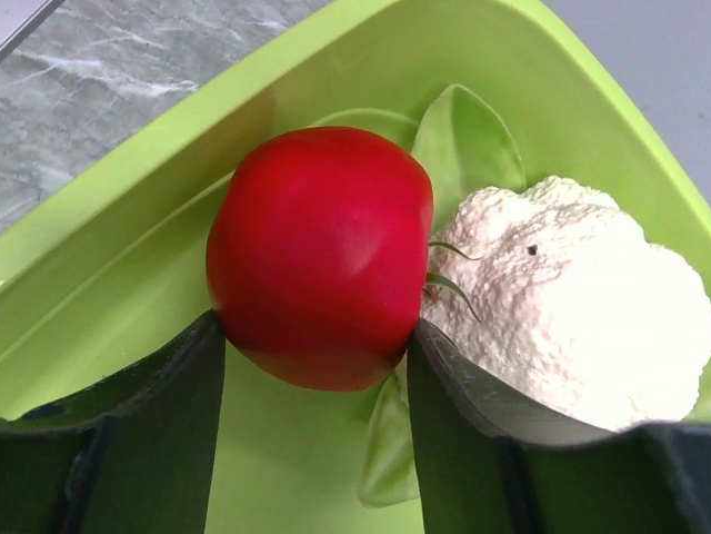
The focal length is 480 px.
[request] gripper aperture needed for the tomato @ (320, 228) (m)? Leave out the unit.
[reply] 0.059
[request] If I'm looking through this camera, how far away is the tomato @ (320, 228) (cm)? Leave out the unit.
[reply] 11.8
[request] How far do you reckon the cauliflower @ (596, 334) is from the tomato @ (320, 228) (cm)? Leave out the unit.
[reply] 9.2
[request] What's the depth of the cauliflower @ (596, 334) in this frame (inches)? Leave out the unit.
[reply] 5.7
